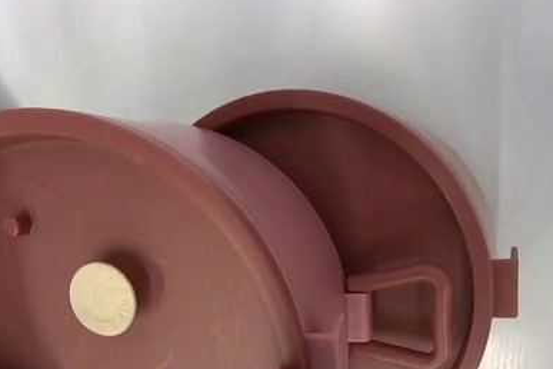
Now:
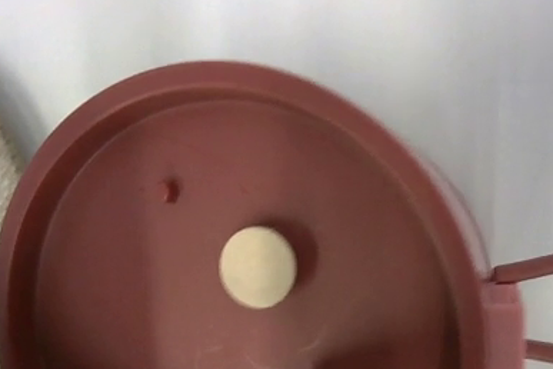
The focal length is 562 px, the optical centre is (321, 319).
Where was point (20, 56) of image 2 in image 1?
out of view
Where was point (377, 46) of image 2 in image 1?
[349, 30]
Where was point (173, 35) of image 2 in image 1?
[145, 28]
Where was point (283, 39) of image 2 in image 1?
[254, 27]
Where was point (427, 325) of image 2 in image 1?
moved
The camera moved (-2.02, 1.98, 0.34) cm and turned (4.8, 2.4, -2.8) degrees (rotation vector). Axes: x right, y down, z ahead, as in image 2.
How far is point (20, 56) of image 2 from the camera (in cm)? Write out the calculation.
Match in image 1: out of view, so can't triangulate
Depth by eye ~ 34.1 cm
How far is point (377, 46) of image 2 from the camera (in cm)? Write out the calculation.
Match in image 1: (349, 30)
Lens distortion: small
Without the rotation = (349, 30) rotated by (-4.8, -2.4, 2.8) degrees = (337, 89)
Parallax in y = 89 - 46 = 43 px
Pixels from centre = 89 - 319 = -230 px
Depth = (focal length * move down - pixels from centre * move ahead) / parallax = (562 * 1.98 - (-230) * 0.34) / 43 = (1112.76 - (-78.2)) / 43 = 1190.96 / 43 = 27.7 cm
